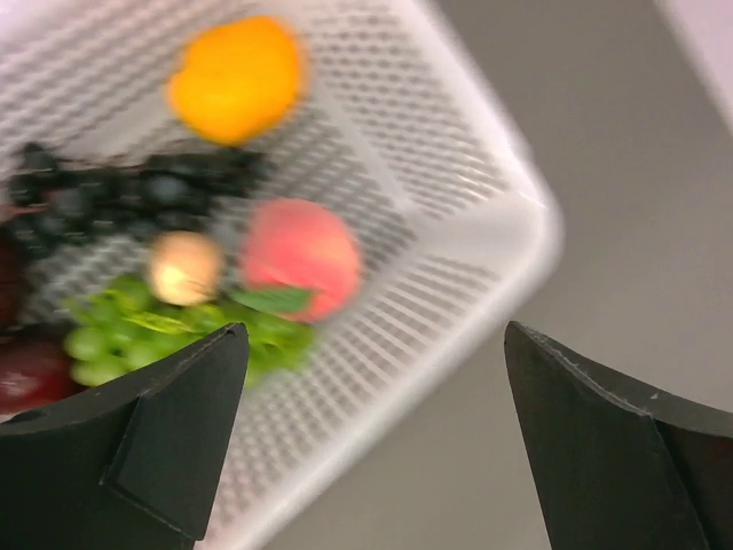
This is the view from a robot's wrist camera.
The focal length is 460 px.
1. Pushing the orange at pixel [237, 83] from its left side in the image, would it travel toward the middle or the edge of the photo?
the middle
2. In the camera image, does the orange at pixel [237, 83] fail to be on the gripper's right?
yes
